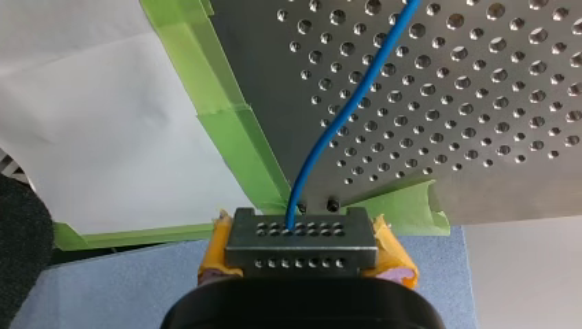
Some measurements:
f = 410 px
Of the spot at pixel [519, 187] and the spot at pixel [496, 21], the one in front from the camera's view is the spot at pixel [496, 21].
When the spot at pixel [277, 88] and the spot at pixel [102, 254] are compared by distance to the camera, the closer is the spot at pixel [277, 88].
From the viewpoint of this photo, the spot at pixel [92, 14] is 0.268 m away.
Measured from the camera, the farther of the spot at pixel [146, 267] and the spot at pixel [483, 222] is the spot at pixel [146, 267].
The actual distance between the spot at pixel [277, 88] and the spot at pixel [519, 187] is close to 0.192 m.
